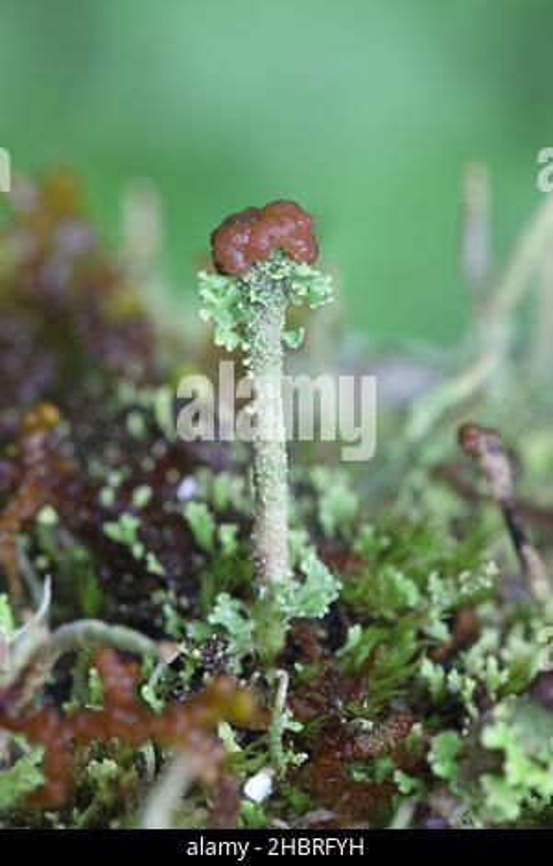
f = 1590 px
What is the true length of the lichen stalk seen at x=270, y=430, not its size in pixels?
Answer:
I make the lichen stalk seen at x=270, y=430 about 1.6 cm.
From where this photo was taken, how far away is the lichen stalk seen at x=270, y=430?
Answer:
Somewhere near 8.2 cm.
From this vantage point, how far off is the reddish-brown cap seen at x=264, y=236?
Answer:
Roughly 7.8 cm from the viewpoint.
